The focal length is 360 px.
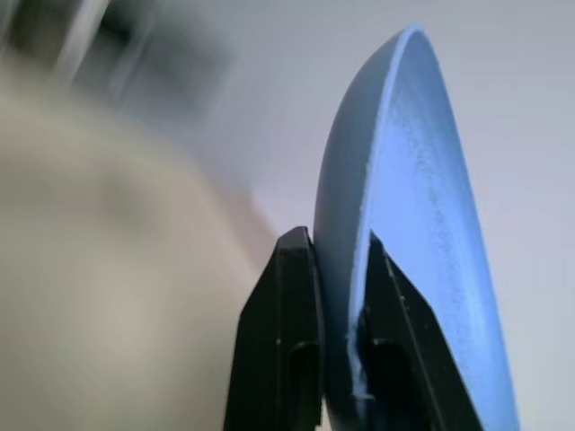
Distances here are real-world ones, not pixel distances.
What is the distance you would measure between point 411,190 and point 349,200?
4.75 inches

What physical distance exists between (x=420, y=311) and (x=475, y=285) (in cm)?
19.3

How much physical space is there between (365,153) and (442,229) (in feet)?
0.513

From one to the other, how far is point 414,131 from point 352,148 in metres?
0.112

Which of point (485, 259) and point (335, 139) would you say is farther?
point (485, 259)

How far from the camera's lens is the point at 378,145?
6.8 cm

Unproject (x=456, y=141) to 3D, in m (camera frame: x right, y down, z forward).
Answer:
(0.096, -0.041, 0.194)

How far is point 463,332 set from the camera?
21.0 centimetres

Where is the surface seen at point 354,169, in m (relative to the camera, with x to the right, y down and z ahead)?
(0.014, -0.009, 0.070)

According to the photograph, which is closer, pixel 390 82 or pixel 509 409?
pixel 390 82

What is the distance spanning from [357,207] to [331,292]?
17mm

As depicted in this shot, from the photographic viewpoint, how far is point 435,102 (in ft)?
0.558

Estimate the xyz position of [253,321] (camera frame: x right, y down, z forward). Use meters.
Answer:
(-0.005, 0.018, 0.062)

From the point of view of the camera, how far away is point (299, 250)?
0.240ft

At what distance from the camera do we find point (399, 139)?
6.29 inches

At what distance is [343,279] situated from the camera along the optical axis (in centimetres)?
6.5

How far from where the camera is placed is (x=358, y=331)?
0.202 ft

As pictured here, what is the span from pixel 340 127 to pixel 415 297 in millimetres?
41

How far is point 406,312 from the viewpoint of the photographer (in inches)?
2.45

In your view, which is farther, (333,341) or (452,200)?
(452,200)

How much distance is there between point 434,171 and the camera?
0.190 meters
